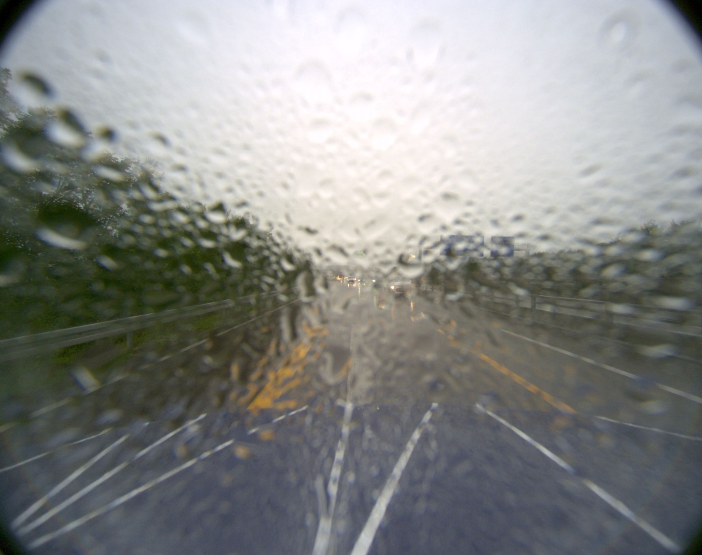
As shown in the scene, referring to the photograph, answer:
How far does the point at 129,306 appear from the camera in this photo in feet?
30.2

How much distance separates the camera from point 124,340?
525 cm

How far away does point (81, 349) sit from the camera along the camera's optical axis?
14.4ft

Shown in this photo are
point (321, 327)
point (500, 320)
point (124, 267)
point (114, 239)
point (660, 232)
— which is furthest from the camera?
point (660, 232)

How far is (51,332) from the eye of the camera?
21.5 feet

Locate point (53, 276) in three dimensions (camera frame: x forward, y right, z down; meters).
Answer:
(8.54, -10.36, -0.12)

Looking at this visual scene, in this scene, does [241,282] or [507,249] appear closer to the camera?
[241,282]

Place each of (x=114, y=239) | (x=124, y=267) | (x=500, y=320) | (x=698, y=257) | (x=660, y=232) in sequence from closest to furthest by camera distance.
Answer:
1. (x=500, y=320)
2. (x=124, y=267)
3. (x=114, y=239)
4. (x=698, y=257)
5. (x=660, y=232)

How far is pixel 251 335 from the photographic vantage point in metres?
7.33

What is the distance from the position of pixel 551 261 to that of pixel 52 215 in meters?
61.8

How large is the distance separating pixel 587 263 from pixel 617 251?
3722mm

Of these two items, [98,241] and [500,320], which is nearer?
[500,320]

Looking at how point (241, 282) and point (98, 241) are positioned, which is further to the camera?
point (241, 282)

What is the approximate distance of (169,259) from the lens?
12149 mm

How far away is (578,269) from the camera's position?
40.9 meters

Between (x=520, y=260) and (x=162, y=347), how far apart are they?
67277mm

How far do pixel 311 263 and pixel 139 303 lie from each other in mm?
49241

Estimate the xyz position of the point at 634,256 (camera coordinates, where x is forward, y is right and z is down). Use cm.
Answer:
(3398, 3892, -323)

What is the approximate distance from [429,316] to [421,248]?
43742 millimetres

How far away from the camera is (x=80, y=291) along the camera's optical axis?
25.9 ft

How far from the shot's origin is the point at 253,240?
24.1 m

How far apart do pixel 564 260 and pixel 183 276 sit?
56.5m

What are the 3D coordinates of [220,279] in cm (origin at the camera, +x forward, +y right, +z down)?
(1626, -868, -6)
